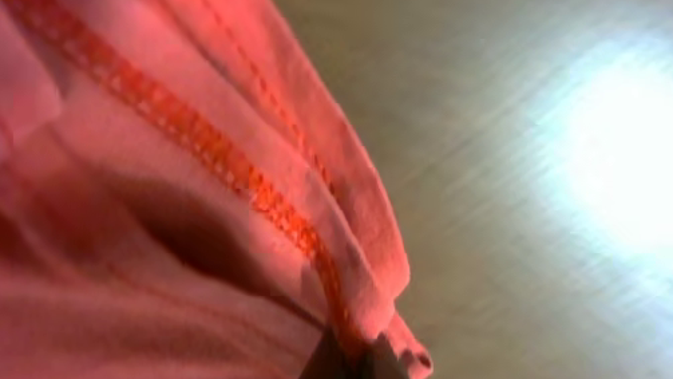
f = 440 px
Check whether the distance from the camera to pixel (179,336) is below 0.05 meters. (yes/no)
No

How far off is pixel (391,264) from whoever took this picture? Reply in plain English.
Pixel (391,264) sits about 0.093 meters away.

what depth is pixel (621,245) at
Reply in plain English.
Somewhere near 0.094 meters.

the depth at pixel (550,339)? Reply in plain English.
The camera is 0.103 meters from pixel (550,339).

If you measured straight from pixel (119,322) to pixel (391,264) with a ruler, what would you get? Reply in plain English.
It comes to 0.062 meters.

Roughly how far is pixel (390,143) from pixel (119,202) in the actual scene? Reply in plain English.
It's about 0.057 meters.

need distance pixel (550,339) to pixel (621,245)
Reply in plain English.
I get 0.028 meters.

